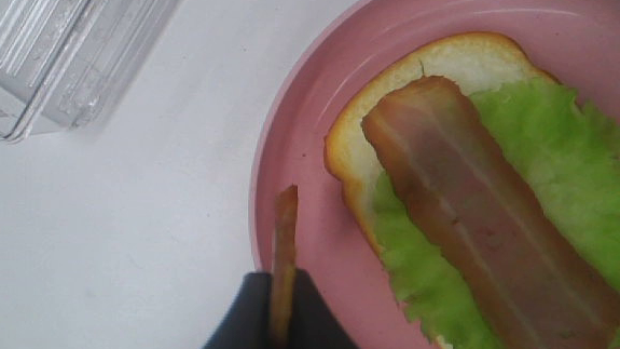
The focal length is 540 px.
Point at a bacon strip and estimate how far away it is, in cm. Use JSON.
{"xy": [541, 298], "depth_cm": 21.4}
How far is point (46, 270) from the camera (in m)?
0.277
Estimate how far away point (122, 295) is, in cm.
27.1
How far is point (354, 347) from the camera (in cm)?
8.8
